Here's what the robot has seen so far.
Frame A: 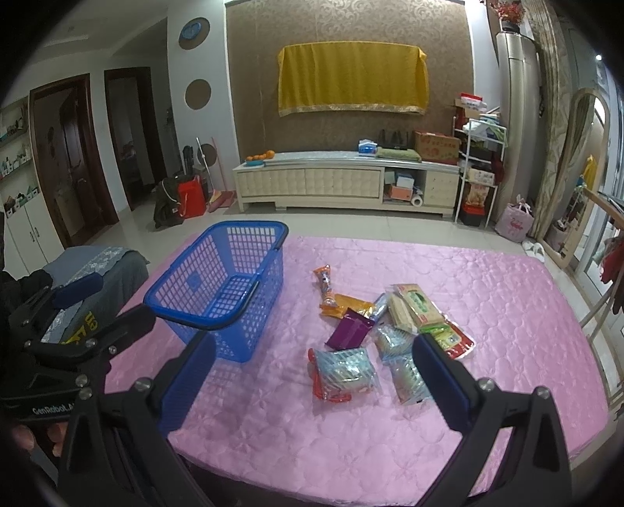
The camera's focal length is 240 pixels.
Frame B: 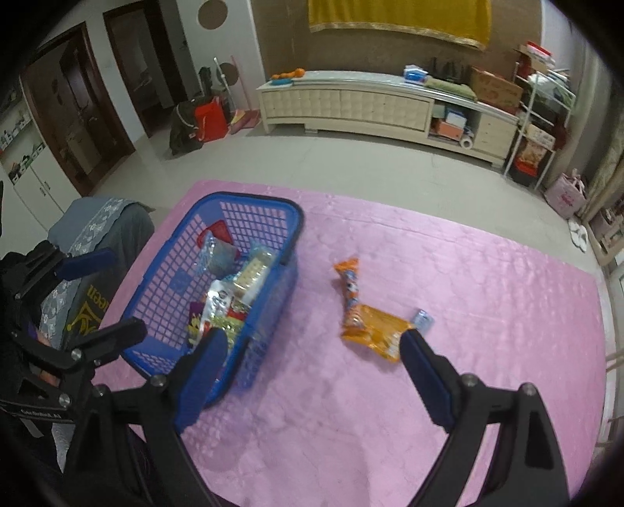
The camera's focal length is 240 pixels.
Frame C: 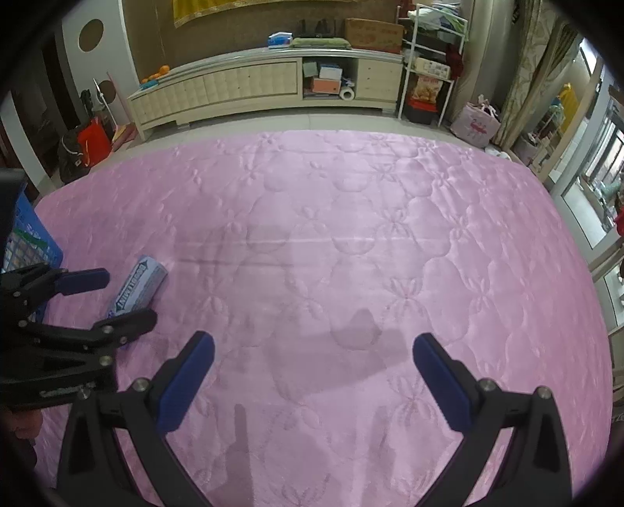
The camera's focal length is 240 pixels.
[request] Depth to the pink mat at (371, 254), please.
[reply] 0.19 m.
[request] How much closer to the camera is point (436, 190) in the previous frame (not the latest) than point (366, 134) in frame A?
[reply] 0.59 m.
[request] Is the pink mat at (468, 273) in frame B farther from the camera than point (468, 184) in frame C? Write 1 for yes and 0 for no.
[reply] 1
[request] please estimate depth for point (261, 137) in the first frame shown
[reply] 1.81 m.
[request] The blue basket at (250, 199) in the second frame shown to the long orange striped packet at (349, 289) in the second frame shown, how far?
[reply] 0.18 m.
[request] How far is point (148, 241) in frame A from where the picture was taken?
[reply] 1.63 m.
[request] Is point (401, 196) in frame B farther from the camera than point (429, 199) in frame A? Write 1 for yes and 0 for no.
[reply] 0
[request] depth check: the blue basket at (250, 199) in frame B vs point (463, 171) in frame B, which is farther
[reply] Point (463, 171) in frame B.
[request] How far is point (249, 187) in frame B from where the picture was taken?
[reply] 0.51 m.
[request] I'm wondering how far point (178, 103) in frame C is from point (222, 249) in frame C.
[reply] 1.47 m.
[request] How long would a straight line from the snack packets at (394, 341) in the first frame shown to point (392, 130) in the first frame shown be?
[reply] 1.79 m.
